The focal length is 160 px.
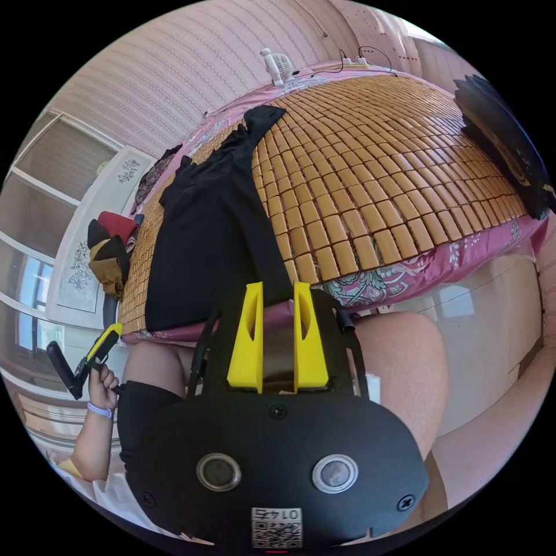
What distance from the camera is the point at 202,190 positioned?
1.451 feet

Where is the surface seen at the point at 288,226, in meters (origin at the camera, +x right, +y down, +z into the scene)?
(0.021, -0.104, 0.286)

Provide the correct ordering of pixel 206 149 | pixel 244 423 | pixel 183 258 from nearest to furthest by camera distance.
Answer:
1. pixel 244 423
2. pixel 183 258
3. pixel 206 149

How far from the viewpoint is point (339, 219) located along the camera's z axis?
24.0 centimetres

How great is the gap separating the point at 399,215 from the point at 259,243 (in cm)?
24.5

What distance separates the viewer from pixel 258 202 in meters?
0.32

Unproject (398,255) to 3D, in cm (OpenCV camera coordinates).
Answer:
(17.1, -4.0, 18.9)

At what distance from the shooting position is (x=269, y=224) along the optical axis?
297 mm

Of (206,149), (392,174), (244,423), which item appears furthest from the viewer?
(206,149)

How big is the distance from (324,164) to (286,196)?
11.0cm

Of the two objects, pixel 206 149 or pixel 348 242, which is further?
pixel 206 149

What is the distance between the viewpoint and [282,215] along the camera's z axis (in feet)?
0.96

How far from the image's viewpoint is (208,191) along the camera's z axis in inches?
16.65

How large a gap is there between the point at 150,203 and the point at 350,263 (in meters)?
1.38

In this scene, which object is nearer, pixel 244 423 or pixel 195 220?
pixel 244 423

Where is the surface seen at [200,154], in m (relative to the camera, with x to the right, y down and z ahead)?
(-0.436, -0.739, 0.697)

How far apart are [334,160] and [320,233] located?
18.6cm

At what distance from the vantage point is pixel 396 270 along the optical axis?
8.41 inches

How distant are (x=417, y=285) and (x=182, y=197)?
0.74 meters

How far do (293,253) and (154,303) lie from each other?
18.75 inches

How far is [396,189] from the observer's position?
203mm

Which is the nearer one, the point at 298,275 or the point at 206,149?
the point at 298,275

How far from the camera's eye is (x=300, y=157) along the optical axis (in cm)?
31.6
